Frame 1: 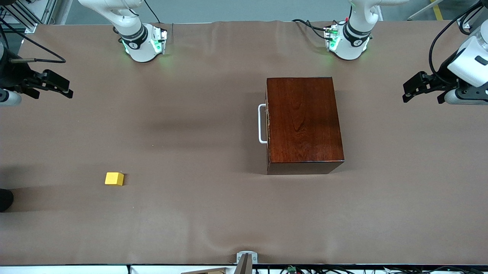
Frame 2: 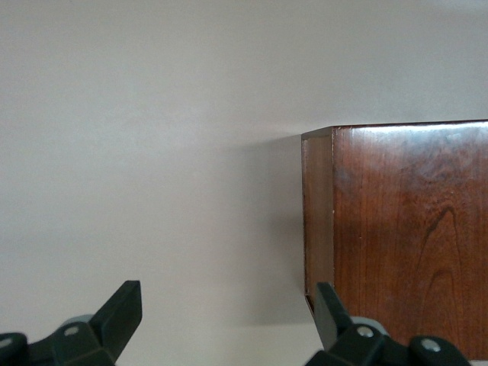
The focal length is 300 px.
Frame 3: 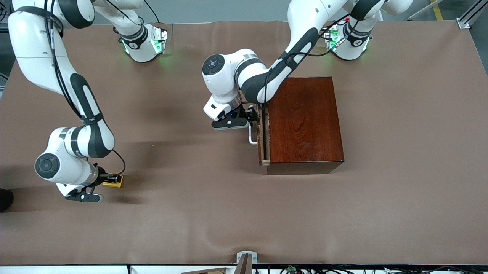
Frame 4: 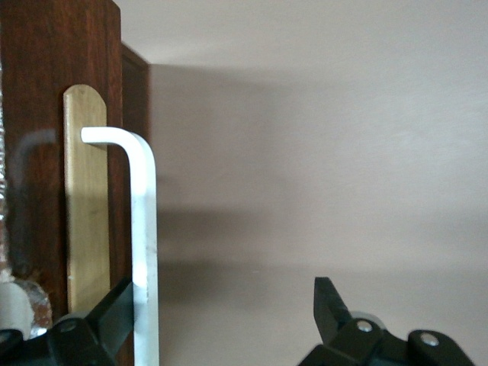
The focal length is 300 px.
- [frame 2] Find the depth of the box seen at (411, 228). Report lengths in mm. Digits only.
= 402
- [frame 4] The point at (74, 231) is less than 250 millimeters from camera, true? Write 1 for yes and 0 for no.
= 1
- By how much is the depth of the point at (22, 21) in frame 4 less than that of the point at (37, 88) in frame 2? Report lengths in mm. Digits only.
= 464
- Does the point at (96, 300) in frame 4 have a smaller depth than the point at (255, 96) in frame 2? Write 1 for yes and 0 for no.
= 1
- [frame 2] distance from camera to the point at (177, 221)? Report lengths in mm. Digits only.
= 616
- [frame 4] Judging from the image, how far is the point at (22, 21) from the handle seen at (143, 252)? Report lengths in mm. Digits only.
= 108
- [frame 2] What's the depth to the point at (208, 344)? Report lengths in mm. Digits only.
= 648
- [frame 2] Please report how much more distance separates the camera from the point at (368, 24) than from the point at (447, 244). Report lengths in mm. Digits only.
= 168
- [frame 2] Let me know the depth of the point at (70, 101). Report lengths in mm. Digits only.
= 586
